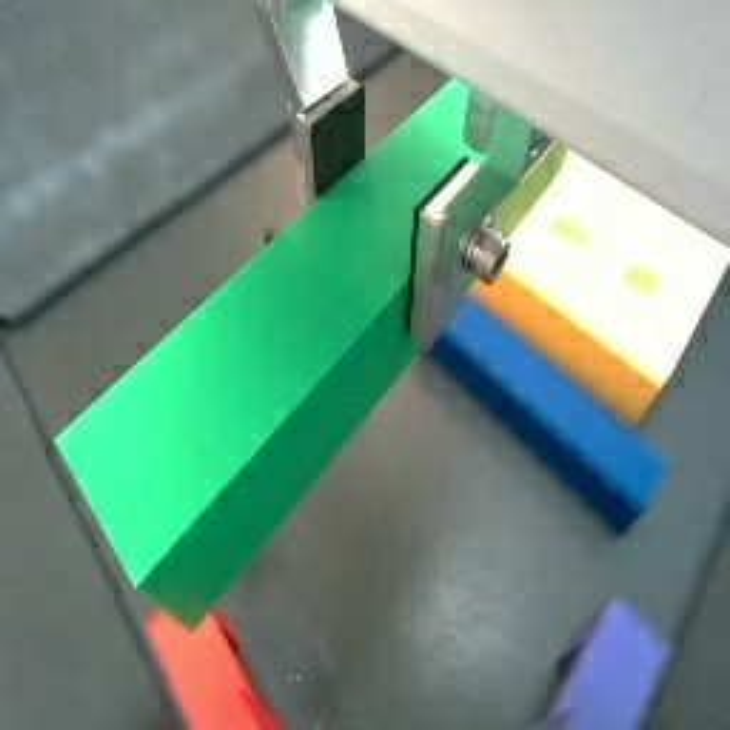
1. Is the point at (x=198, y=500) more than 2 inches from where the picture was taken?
Yes
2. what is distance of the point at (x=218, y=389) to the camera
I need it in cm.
11.5 centimeters
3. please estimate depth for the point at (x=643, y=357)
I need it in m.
0.334 meters
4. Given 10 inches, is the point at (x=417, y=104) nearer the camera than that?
No
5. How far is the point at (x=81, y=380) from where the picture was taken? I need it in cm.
40.9 centimeters
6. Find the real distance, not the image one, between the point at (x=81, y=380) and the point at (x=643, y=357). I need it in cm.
47.8 centimeters
